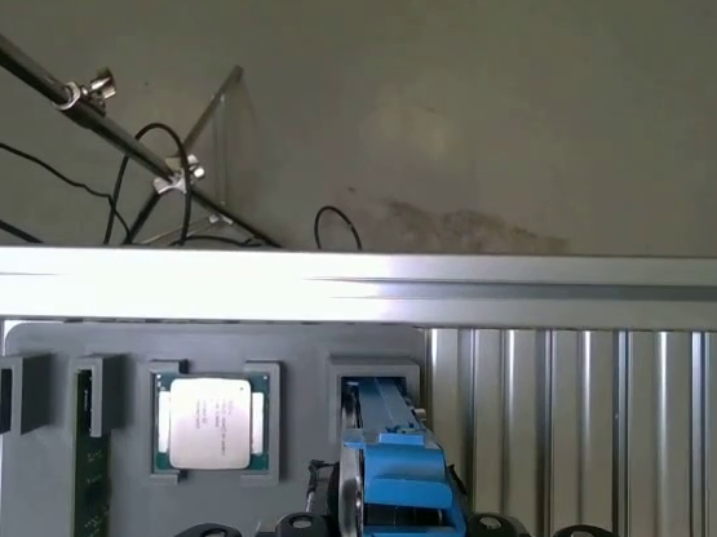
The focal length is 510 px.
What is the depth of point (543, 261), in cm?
26.0
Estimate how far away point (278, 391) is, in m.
0.239
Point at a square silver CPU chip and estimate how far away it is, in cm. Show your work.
Location: (209, 409)
Endpoints: (210, 377), (210, 469)
Size in the image = 469 - 377 = 92 px
Physical size ≈ 4.2 cm
Depth = focal length × physical size / size in the image = 510 × 4.2 / 92 = 23.3 cm
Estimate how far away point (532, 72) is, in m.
1.133
